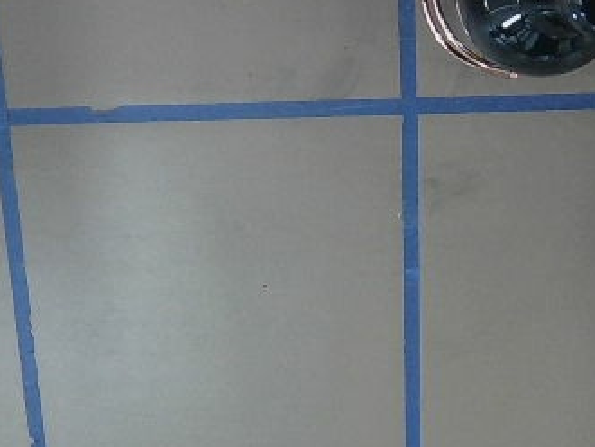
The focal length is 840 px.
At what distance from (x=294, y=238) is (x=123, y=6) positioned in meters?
0.168

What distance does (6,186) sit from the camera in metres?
0.530

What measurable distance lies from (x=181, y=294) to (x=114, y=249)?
0.161ft

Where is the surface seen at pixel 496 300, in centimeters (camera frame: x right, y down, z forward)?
(12.6, 4.8, 51.9)

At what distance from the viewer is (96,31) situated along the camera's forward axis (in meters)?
0.507

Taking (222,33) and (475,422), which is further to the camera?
(475,422)

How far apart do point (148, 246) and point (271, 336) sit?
0.310ft

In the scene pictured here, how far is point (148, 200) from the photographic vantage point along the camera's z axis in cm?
52.4

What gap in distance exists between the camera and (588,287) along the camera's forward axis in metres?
0.513

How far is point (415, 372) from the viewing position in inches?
21.00

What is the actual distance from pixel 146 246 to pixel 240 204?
64 millimetres

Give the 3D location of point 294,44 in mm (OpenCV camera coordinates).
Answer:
(-1, -105, 499)

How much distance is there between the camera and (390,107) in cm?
50.1

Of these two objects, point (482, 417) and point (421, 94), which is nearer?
point (421, 94)

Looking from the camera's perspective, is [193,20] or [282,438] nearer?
[193,20]

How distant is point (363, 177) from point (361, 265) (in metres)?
0.056

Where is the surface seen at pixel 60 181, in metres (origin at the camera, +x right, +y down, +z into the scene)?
(-0.142, -0.025, 0.526)

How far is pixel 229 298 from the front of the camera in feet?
1.747

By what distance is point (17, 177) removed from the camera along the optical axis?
52.8cm

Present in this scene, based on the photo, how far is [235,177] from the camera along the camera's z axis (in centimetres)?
51.7

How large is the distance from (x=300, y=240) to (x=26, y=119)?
6.97 inches
